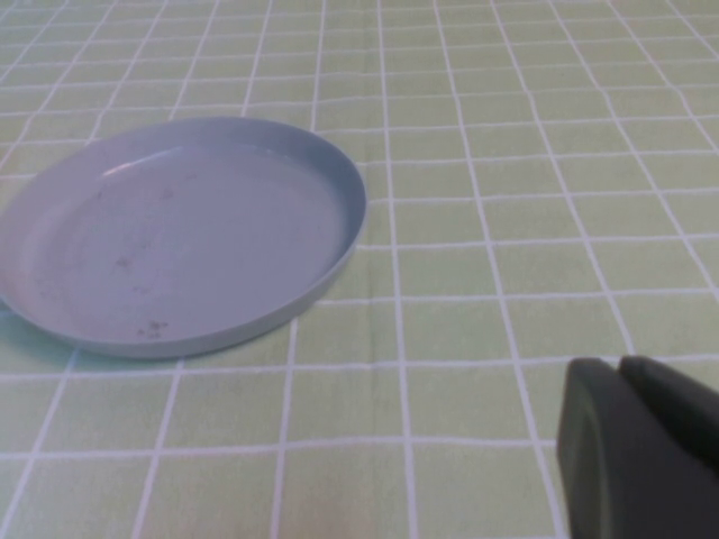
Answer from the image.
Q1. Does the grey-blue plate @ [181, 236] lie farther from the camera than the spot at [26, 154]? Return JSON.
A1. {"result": false}

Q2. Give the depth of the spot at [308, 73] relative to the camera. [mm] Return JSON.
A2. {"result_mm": 520}

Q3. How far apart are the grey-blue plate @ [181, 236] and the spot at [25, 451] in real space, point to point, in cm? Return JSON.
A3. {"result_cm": 14.0}

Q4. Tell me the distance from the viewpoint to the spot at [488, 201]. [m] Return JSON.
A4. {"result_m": 0.390}

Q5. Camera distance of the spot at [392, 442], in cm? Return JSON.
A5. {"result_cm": 27.2}

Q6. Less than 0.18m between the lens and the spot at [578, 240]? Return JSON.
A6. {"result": false}

